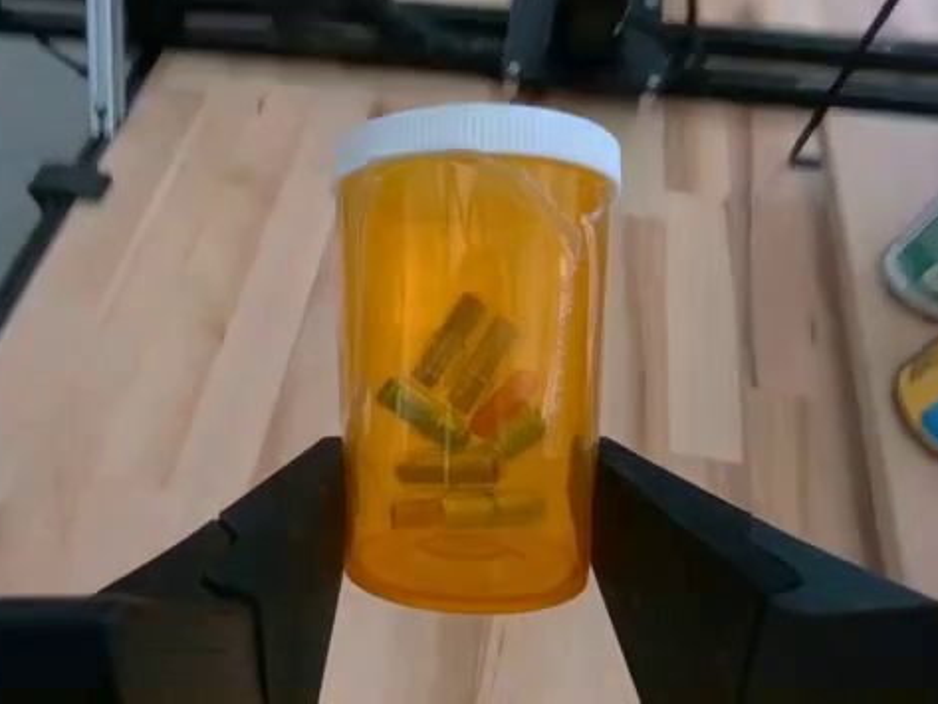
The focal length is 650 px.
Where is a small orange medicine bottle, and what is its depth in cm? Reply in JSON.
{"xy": [478, 185], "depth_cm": 8.5}
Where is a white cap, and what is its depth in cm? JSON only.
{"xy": [514, 129], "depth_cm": 8.5}
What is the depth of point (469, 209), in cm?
8.5
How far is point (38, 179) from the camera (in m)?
0.480
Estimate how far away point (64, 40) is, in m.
0.580
